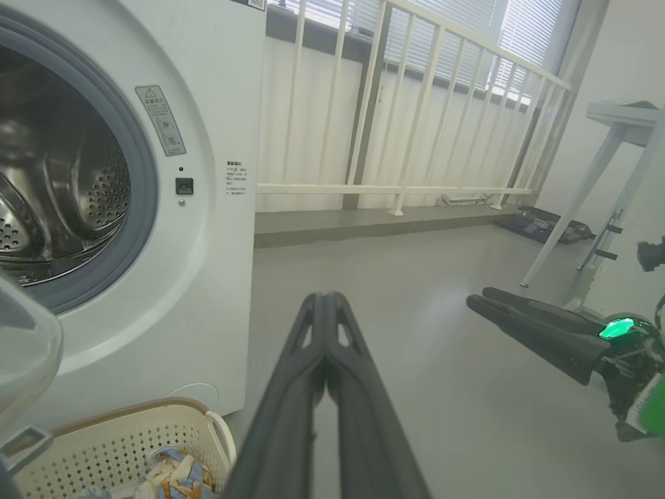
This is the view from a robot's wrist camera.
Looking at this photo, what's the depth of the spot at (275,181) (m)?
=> roughly 1.479 m
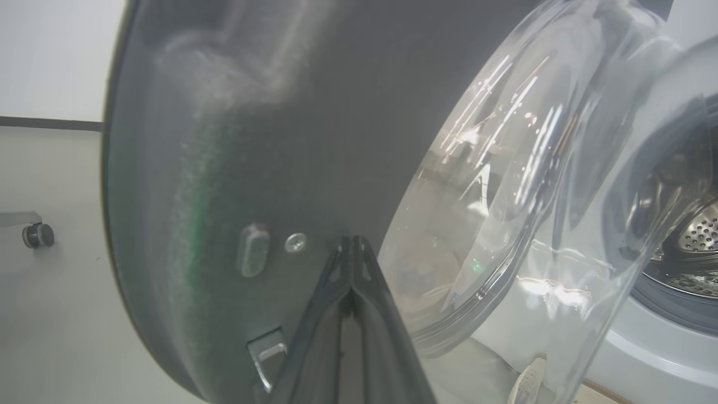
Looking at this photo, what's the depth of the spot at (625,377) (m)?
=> roughly 0.405 m
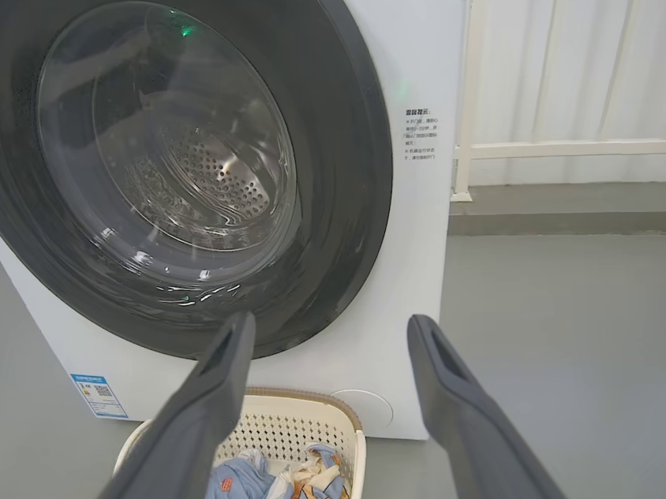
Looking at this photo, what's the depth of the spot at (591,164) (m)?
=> roughly 1.252 m
